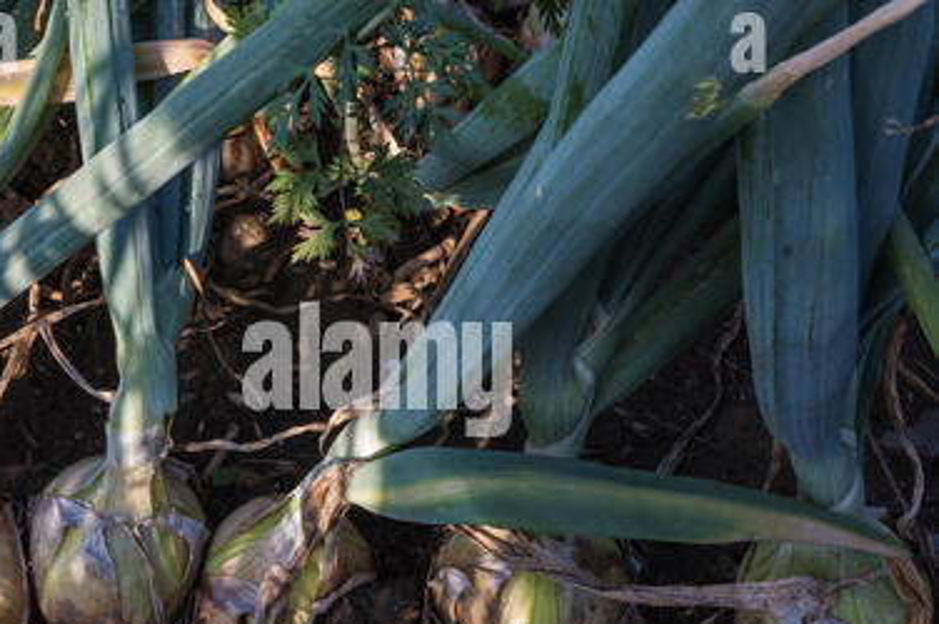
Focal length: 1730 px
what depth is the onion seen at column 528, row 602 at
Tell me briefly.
It's 69 cm away.

